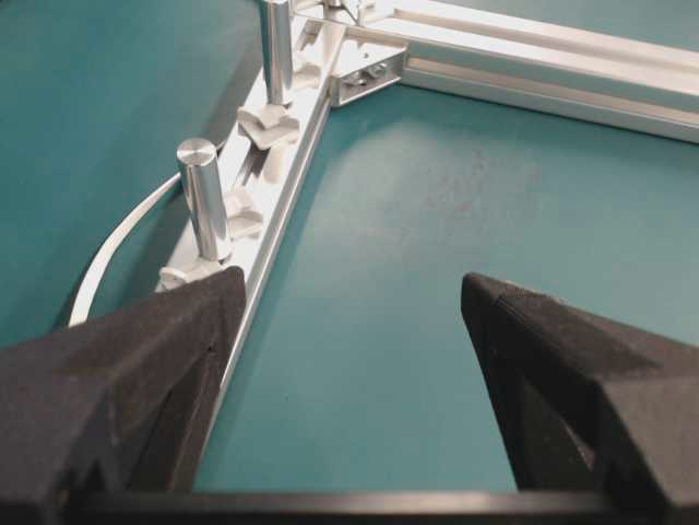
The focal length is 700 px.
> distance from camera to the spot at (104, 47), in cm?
36.3 cm
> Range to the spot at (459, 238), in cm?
29.8 cm
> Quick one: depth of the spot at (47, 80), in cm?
34.7 cm
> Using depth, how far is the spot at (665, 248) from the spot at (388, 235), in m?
0.120 m
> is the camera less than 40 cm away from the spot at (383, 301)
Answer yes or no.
yes
